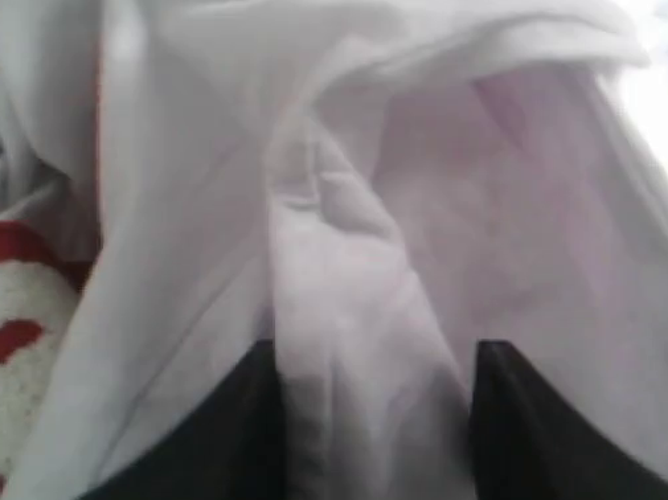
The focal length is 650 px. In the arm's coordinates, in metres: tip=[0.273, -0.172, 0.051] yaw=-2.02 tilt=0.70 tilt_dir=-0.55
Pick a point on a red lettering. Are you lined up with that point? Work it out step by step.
Red lettering: at (8, 328)
Where the gripper would land if lowered straight down: (390, 387)
Offset right in the image ~ -0.079 m
Offset up in the image ~ 0.014 m
Image right, in the arm's axes = (cos(yaw), sin(yaw)) = (cos(-2.02), sin(-2.02)) = (-0.434, -0.901)
Image up, in the arm's axes = (-sin(yaw), cos(yaw)) = (0.901, -0.434)
Move = offset right * image right + offset up * image up = -0.079 * (-0.434, -0.901) + 0.014 * (0.901, -0.434) = (0.047, 0.065) m
Target = tip + move = (0.273, -0.172) + (0.047, 0.065) = (0.320, -0.107) m
Distance to move = sqrt(0.047**2 + 0.065**2) = 0.080 m
Lined up (within 0.02 m)? 0.080 >= 0.02, so no
